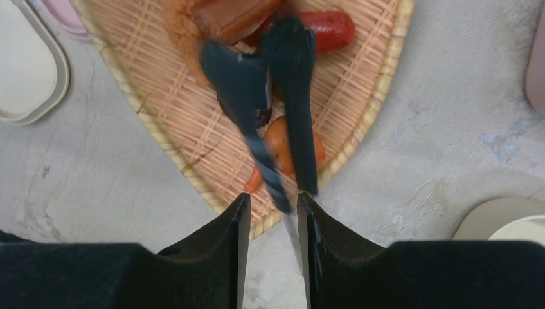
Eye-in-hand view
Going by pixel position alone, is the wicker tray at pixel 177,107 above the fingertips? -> yes
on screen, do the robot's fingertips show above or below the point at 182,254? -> above
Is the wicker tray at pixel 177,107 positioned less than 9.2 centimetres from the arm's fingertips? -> no
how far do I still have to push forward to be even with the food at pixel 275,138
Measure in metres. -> roughly 0.078 metres
